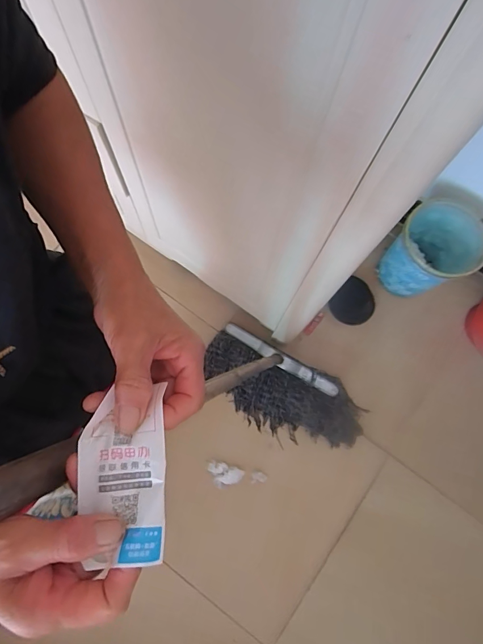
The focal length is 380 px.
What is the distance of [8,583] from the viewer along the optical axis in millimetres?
190

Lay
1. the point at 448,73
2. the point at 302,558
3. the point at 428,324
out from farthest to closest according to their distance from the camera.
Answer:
the point at 428,324
the point at 302,558
the point at 448,73

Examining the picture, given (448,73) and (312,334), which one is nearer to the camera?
(448,73)

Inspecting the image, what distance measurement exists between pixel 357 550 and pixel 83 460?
1.075 m

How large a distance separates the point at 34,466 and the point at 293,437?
0.963 m

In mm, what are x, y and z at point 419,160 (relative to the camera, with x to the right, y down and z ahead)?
(161, -146, 359)

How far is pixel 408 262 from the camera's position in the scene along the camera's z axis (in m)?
1.054

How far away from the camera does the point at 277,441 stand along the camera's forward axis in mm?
1109

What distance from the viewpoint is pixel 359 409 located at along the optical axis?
3.787 feet

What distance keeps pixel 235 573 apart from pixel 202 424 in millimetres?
396

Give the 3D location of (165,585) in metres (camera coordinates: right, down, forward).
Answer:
(-0.206, 0.713, 0.992)

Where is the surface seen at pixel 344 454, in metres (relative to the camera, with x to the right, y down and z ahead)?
(0.294, 0.384, 1.096)

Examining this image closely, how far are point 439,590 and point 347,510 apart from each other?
0.307m

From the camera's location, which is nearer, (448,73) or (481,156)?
(448,73)

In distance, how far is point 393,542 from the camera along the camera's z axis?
3.456 feet

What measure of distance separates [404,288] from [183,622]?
1125mm

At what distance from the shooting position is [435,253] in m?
1.226

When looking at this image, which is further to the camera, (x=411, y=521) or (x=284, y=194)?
(x=411, y=521)

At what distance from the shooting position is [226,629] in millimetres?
964

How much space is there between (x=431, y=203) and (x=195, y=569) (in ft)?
3.896

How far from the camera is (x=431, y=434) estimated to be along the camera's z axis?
1.106 metres

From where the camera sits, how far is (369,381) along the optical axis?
119.6 cm

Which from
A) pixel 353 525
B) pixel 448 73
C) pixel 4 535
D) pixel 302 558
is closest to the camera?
pixel 4 535
